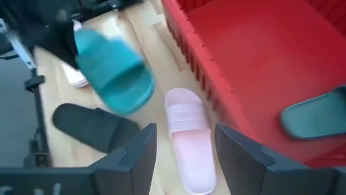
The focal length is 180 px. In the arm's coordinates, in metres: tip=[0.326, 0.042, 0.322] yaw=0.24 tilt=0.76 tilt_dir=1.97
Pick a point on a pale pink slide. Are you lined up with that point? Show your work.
Pale pink slide: pixel (187, 132)
Where the gripper would land if it went straight down: (198, 158)
Offset right in the picture ≈ -0.023 m
Offset up in the picture ≈ 0.061 m
Picture right, in the arm's axes = (cos(yaw), sin(yaw)) = (cos(0.24), sin(0.24)) = (0.971, 0.238)
Picture up, in the arm's axes = (-sin(yaw), cos(yaw)) = (-0.238, 0.971)
Move = offset right × picture right + offset up × picture up = -0.023 × (0.971, 0.238) + 0.061 × (-0.238, 0.971) = (-0.037, 0.054) m
New position = tip + move = (0.326, 0.042) + (-0.037, 0.054) = (0.289, 0.096) m
Distance to move = √((-0.037)² + 0.054²) = 0.065 m
Lined up (within 0.02 m)? 0.065 ≥ 0.02, so no
